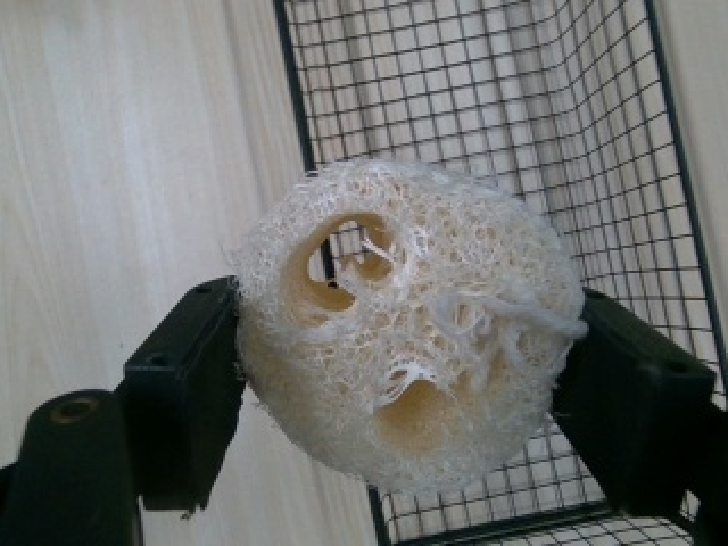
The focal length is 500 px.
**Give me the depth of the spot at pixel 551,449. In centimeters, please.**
Maybe 27.2 cm.

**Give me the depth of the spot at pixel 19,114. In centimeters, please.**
Maybe 26.6 cm.

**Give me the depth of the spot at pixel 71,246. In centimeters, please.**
Maybe 26.6 cm.

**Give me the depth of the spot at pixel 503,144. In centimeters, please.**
Maybe 27.4 cm.

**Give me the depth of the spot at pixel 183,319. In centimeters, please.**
Maybe 7.8 cm.

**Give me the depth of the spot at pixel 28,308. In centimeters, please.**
Maybe 26.4 cm.

